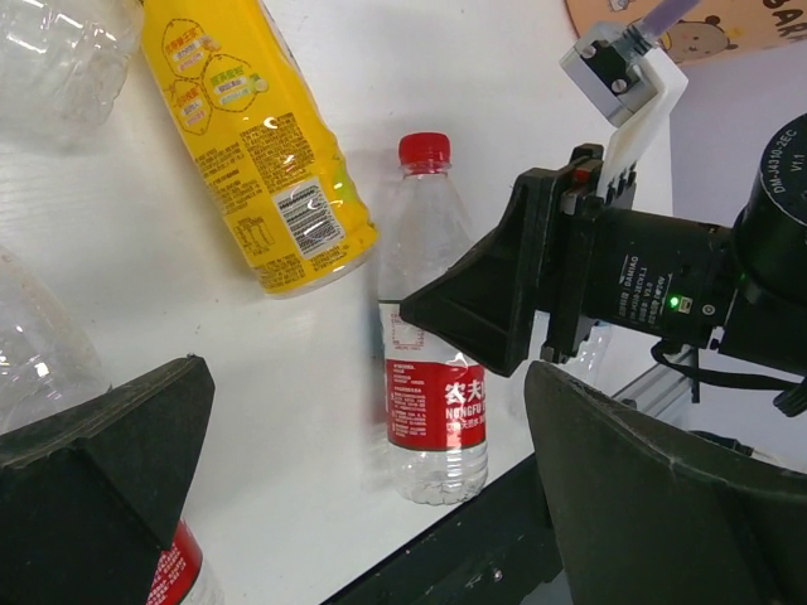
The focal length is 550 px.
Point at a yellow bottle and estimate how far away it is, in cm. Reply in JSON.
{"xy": [262, 145], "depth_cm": 23.6}
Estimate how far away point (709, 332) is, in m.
0.234
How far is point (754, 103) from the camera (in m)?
0.662
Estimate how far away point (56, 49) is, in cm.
18.5
